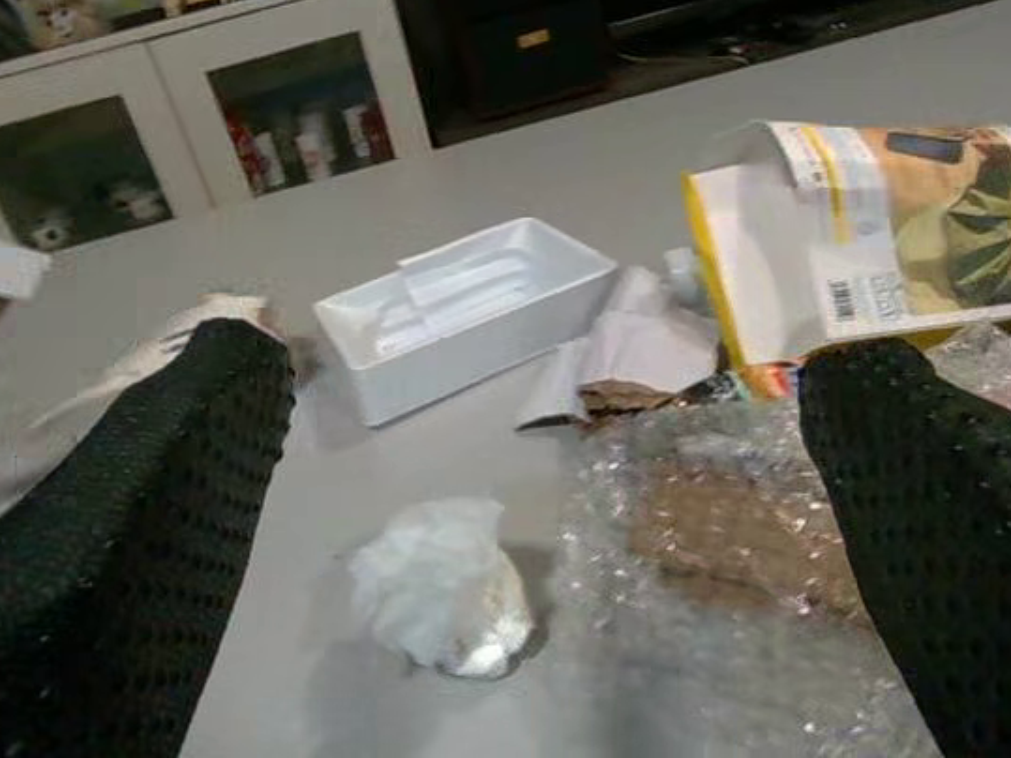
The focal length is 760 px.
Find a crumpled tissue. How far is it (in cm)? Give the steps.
Pixel: (441, 586)
Edges: (416, 507), (458, 677)
Size in pixels = √((458 - 416)² + (677 - 507)²) = 175 px
Actual size ≈ 4.9 cm
Depth = focal length · actual size / size in pixels = 760 · 4.9 / 175 = 21.3 cm
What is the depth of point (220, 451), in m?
0.077
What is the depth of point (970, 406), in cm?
7.6
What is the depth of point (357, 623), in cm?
24.7
